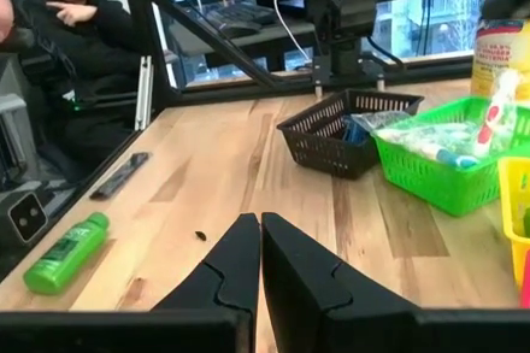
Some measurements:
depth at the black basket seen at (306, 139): 457 millimeters.
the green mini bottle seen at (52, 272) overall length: 98 millimeters.
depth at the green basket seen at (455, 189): 336 millimeters.
